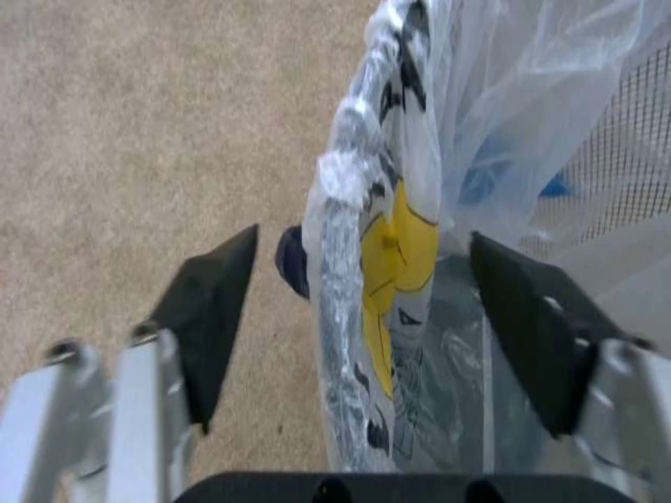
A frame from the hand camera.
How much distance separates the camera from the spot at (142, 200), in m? I'd estimate 0.38 metres.
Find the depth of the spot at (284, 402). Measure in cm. Looks like 34 centimetres.
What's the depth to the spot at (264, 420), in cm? About 33 centimetres from the camera.
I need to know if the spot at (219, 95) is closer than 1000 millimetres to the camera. Yes
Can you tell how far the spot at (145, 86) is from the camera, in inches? Roughly 16 inches from the viewpoint.
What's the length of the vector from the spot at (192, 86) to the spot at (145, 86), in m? Around 0.06 metres, point to point.
